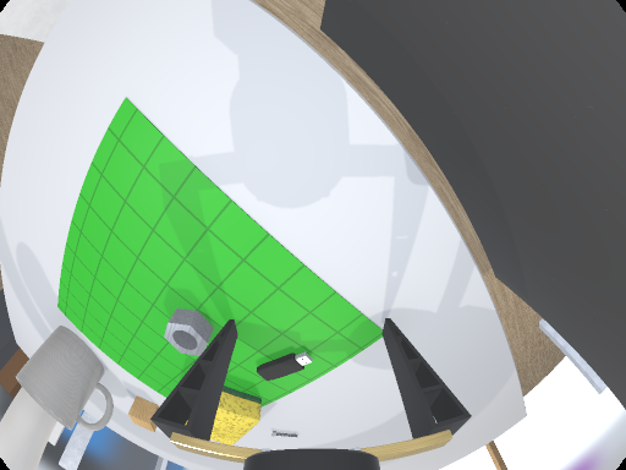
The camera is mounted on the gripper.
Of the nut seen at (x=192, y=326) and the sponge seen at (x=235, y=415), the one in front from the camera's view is the nut.
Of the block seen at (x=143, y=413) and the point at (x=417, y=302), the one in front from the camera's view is the point at (x=417, y=302).
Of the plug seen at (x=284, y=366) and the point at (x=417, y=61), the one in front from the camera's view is the plug seen at (x=284, y=366).
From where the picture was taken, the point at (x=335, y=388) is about 20cm away.
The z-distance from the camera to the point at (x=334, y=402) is 21cm.
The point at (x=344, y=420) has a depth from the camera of 23cm.
